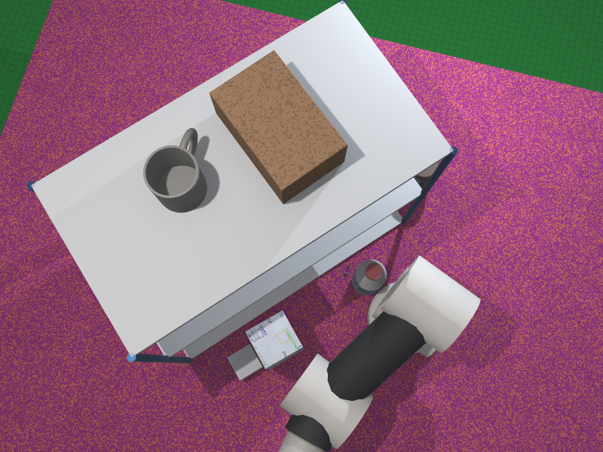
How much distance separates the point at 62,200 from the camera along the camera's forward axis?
2.827 ft

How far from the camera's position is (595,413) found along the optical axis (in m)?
1.229

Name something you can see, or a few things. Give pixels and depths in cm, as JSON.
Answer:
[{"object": "mug", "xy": [176, 175], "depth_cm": 86.5}]

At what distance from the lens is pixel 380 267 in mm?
1148

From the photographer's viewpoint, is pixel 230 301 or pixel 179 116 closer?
pixel 179 116

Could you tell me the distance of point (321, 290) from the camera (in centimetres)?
127.9

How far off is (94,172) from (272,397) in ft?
1.926

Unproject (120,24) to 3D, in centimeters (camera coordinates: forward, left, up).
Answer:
(140.3, 39.4, 43.9)

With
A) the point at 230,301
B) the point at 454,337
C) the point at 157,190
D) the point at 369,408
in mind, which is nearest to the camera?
the point at 157,190

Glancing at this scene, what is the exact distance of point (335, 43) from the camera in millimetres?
910

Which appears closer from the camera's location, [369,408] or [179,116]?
[179,116]

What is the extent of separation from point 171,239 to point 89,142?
596 mm

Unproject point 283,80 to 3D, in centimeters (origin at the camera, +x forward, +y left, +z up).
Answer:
(82.2, 2.3, 18.5)

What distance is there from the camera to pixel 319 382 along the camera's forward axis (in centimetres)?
103.5

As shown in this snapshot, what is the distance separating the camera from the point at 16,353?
125.3cm

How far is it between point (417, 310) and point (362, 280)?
0.208m

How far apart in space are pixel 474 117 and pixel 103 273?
0.858 m

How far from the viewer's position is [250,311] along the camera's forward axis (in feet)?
4.131
